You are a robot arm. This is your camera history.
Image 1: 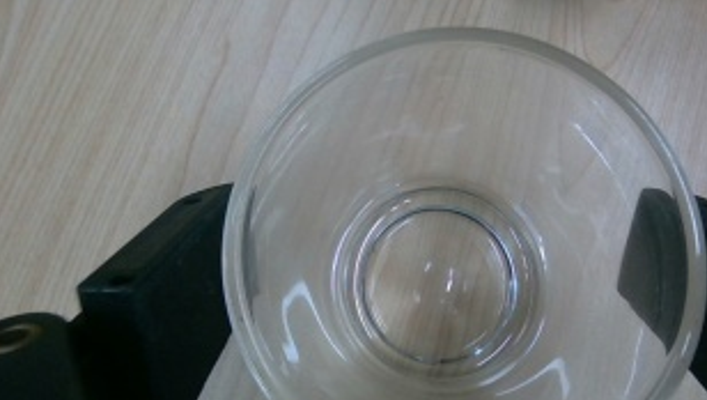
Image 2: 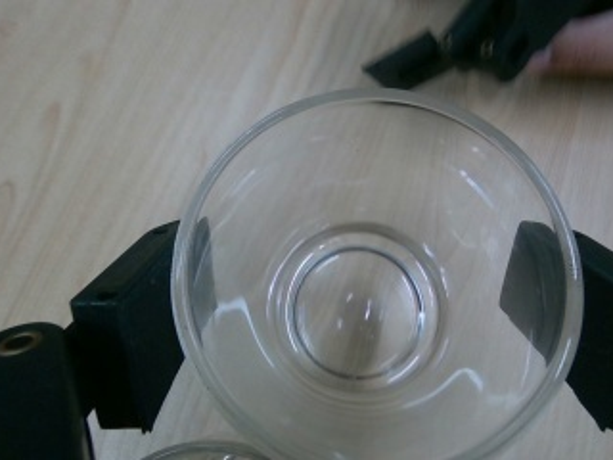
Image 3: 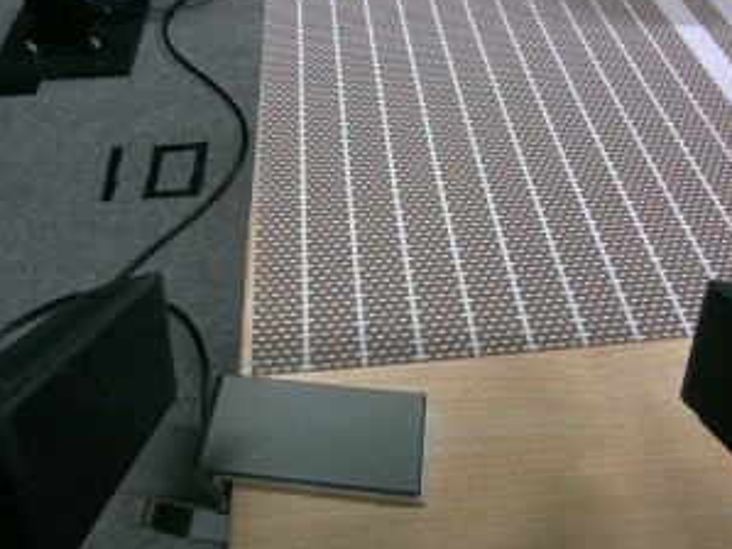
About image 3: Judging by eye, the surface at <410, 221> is 143 millimeters from the camera.
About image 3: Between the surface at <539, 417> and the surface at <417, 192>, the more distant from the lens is the surface at <417, 192>.
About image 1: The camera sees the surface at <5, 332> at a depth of 68 millimeters.
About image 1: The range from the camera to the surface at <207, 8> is 190 millimeters.
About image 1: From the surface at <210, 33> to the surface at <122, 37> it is 33 millimeters.
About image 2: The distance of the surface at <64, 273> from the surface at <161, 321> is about 157 millimeters.
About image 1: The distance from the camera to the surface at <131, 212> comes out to 174 millimeters.
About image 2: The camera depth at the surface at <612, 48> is 177 millimeters.
